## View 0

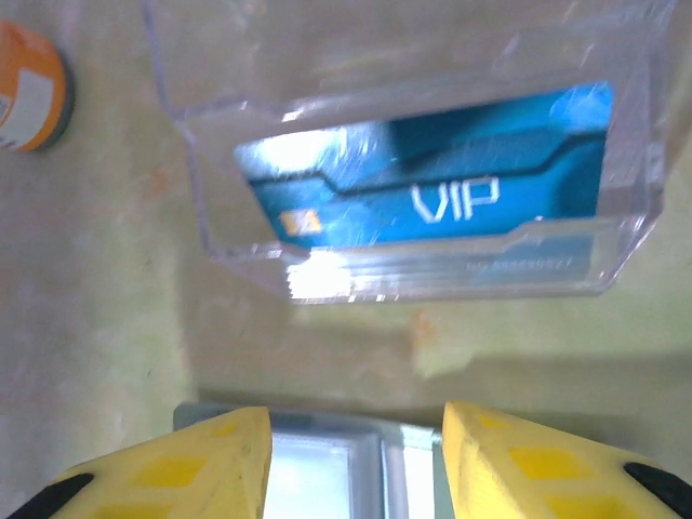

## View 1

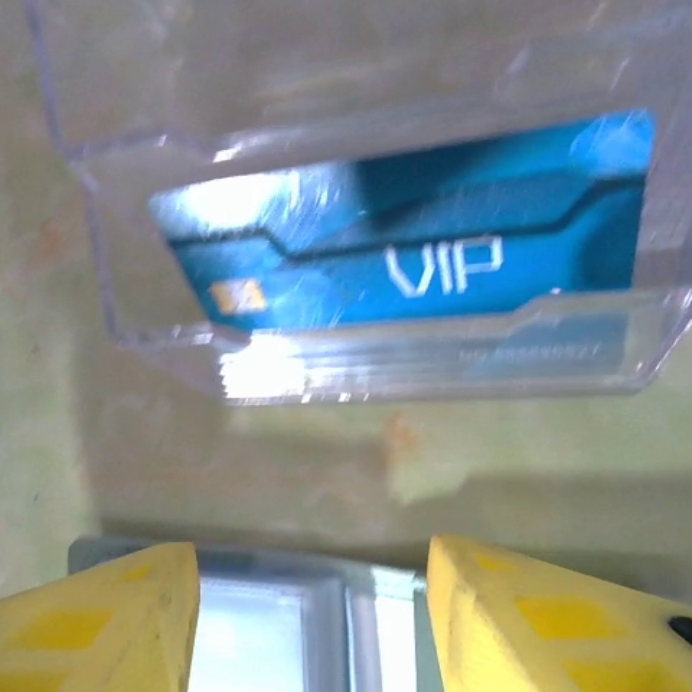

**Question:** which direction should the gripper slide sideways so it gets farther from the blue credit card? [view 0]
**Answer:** left

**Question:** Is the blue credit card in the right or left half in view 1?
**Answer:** right

